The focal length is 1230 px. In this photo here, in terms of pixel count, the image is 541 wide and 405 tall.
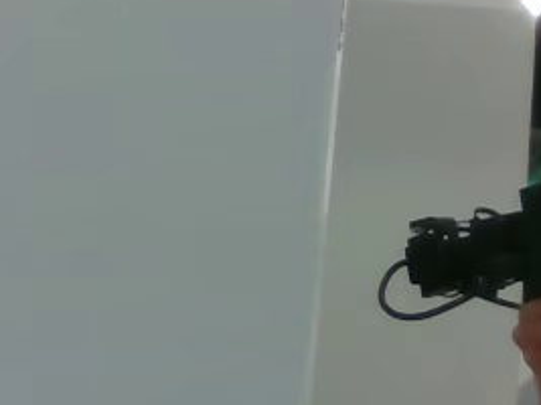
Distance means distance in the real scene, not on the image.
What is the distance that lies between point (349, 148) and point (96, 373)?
1.355 metres

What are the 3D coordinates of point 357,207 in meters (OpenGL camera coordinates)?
(0.148, -0.009, -2.137)

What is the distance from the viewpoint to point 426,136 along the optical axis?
2.186 metres

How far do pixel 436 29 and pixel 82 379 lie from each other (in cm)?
151.8

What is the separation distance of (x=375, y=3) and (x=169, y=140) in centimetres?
140.2

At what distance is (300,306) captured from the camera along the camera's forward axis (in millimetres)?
896

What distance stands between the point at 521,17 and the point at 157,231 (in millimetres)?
1481

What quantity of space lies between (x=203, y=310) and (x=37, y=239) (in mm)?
136

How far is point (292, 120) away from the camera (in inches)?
37.40

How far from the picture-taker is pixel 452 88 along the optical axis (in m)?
2.217

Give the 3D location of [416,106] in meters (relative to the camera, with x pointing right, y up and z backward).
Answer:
(0.253, 0.168, -2.208)

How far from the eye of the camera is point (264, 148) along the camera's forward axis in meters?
0.940

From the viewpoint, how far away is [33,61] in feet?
3.154

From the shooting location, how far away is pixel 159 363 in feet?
2.873

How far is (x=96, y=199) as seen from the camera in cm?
92.0

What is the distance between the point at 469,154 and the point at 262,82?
125.4 centimetres

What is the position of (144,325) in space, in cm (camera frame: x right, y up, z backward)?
(-9.0, -8.9, -88.5)

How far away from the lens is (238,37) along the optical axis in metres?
0.975
